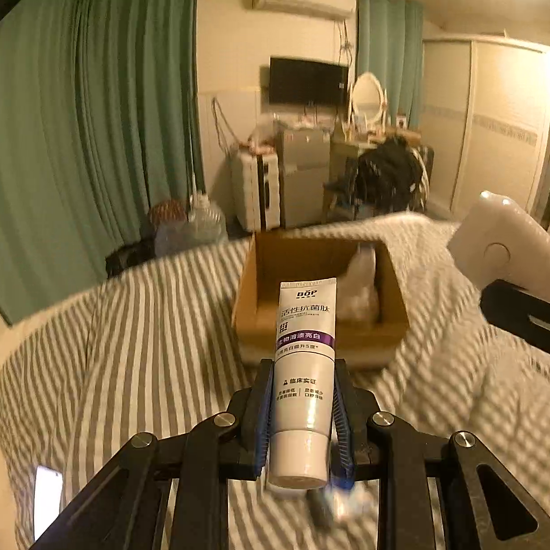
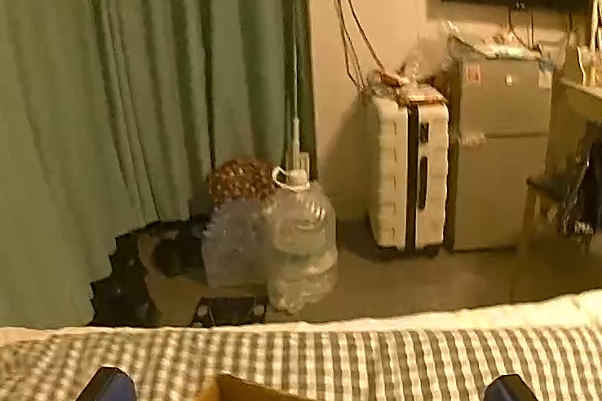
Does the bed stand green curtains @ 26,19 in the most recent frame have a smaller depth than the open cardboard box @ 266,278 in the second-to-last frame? no
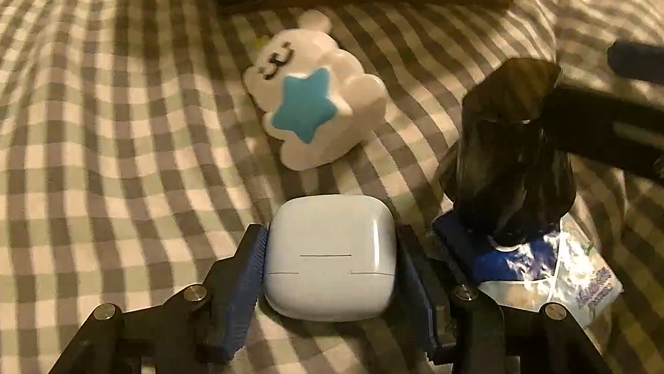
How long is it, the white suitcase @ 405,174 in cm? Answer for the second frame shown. 63.9 cm
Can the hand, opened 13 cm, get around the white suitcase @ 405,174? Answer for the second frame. no
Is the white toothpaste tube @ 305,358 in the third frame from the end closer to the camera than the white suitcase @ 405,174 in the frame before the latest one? yes
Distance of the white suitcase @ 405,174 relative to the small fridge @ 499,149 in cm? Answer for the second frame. 38.3 cm
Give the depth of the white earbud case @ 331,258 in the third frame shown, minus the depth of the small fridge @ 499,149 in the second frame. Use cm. -171.1 cm
